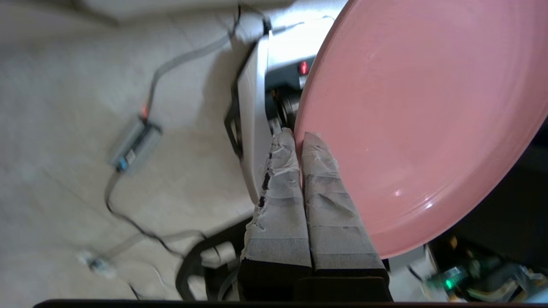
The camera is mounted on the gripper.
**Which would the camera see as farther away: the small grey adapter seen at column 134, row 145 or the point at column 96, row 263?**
The more distant is the point at column 96, row 263.

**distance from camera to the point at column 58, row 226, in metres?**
It's roughly 1.081 metres from the lens.

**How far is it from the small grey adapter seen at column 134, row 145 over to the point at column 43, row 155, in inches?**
Around 12.4 inches.

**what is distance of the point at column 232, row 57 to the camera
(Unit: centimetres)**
It's about 102.2 centimetres away.

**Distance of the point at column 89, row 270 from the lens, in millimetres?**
Estimated at 1188 millimetres.

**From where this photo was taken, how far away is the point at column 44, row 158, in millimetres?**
It's about 976 millimetres away.

